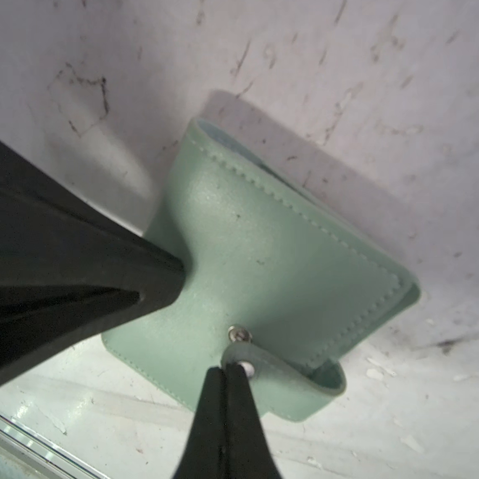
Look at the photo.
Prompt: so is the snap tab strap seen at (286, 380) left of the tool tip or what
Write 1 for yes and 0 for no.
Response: 0

